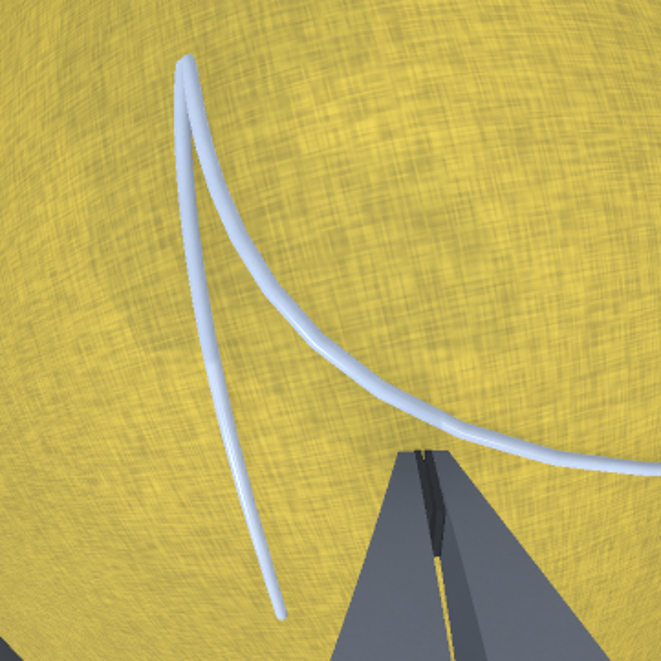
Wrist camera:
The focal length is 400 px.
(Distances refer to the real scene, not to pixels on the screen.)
(1) Say how far the spot at (293, 271) is from the spot at (319, 363). Reply in plain English.
Solution: Around 2.7 centimeters.
(2) Which is nearer to us in this shot, the spot at (105, 196) or the spot at (6, 504)? Reply in plain English.
Solution: The spot at (105, 196), I think.
(3) The spot at (229, 585) farther than the spot at (293, 271) by? Reply in plain English.
Solution: Just about 3.2 centimeters.
(4) Report the point-to-point distance between the spot at (213, 224) and the spot at (86, 422). Reply in plain English.
Solution: Roughly 9.0 centimeters in a straight line.
(5) Give an estimate of the distance between the spot at (229, 585) and the spot at (6, 504). Reply in plain English.
Solution: My estimate is 13.9 centimeters.
(6) Depth to the spot at (319, 363), please. Reply in plain English.
Solution: Depth: 11.2 centimeters.
